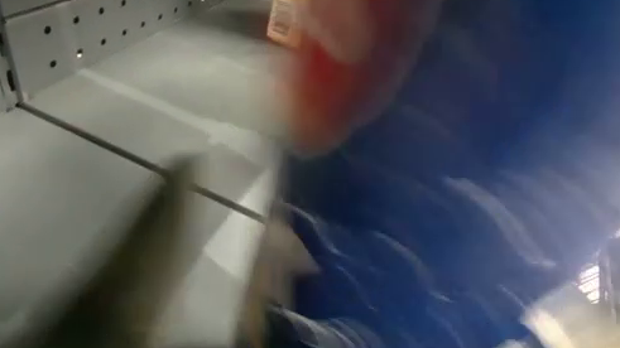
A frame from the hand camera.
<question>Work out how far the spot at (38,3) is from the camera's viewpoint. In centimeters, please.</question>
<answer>Somewhere near 25.1 cm.</answer>
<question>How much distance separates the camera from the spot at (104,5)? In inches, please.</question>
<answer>Looks like 11.9 in.</answer>
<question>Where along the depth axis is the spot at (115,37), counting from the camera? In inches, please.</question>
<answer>About 12.7 in.</answer>
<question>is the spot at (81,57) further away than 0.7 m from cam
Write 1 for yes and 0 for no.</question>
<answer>0</answer>
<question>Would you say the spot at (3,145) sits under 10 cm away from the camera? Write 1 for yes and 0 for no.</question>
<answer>0</answer>
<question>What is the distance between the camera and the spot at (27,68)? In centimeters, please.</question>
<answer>Its depth is about 26.0 cm.</answer>
